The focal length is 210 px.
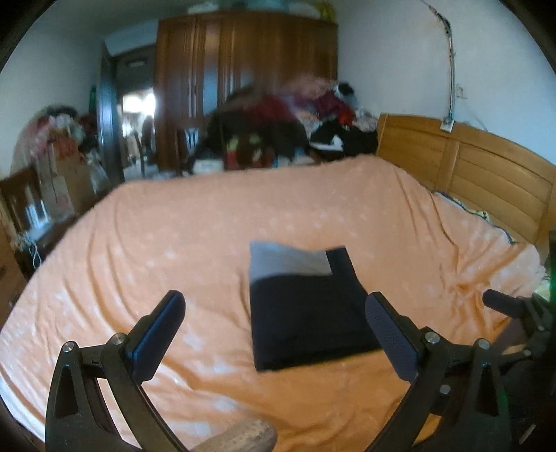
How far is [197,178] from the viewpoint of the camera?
1211 mm

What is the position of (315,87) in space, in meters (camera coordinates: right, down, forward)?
(0.339, -1.283, 1.572)

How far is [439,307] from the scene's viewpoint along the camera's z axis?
39.7 cm

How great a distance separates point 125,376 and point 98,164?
7.654ft

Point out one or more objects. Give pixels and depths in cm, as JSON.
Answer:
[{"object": "orange bedspread", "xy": [174, 243], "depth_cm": 61.7}, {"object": "brown wardrobe", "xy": [243, 70], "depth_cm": 163.5}, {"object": "folded black garment", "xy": [306, 313], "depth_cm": 38.4}]

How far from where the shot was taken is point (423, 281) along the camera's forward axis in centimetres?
48.5

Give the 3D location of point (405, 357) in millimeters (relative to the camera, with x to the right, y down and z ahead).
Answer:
(50, 50, 62)

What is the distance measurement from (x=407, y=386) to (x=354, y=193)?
0.875 metres

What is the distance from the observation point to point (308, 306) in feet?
1.315

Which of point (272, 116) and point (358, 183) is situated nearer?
point (358, 183)

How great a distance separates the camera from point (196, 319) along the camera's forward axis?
38.7cm

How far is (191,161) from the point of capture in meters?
1.653

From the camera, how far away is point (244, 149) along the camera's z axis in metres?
1.687

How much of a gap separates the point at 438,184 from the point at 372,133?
0.709 metres

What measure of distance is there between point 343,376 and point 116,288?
0.544 metres

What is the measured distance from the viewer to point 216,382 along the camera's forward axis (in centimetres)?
27.4

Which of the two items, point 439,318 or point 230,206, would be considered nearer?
point 439,318

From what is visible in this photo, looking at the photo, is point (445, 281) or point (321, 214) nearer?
point (445, 281)
